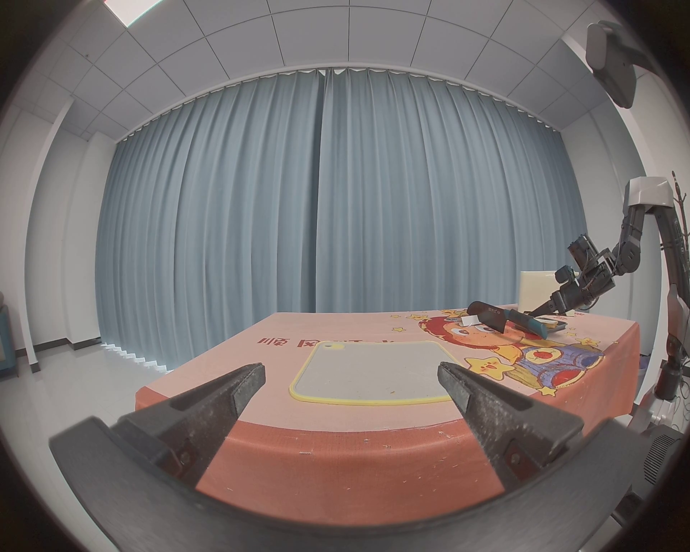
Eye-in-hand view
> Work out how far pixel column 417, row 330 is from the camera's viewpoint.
46.6 centimeters.
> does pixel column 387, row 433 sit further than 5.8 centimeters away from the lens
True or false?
True.
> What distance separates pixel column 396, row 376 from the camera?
24.4 centimeters.
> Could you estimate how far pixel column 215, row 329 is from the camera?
99.7 centimeters.
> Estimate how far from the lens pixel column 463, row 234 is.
94.0 centimeters.
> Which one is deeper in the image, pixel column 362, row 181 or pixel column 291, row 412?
Pixel column 362, row 181.
